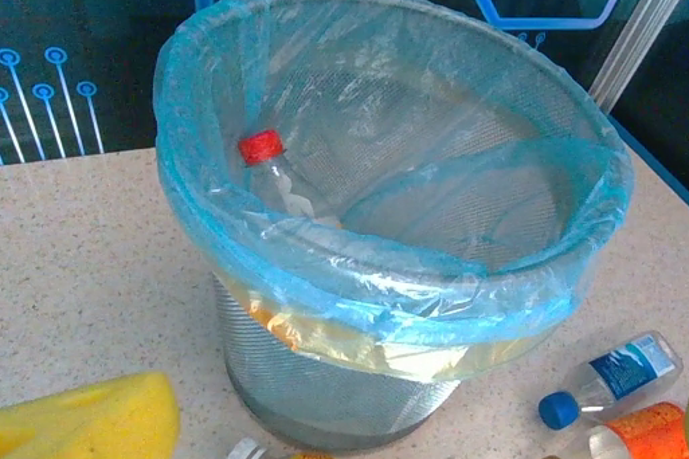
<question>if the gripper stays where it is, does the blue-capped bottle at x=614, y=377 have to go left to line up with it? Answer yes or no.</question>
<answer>Yes.</answer>
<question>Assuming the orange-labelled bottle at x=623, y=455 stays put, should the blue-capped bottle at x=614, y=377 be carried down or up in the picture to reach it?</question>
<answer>Down.</answer>
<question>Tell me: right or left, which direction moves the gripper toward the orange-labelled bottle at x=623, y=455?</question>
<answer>Right.</answer>
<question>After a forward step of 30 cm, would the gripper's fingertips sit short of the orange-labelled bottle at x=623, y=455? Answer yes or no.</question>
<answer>No.</answer>
